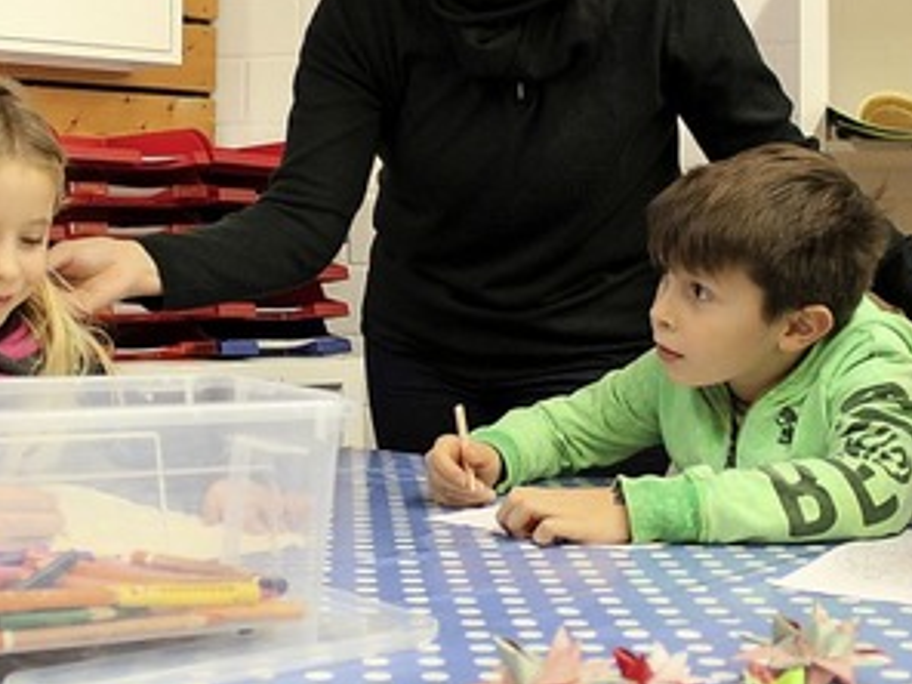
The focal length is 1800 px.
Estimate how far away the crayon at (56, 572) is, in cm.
90.6
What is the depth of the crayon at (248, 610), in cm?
93.1
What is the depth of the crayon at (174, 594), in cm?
91.7
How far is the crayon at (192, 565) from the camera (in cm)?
94.0
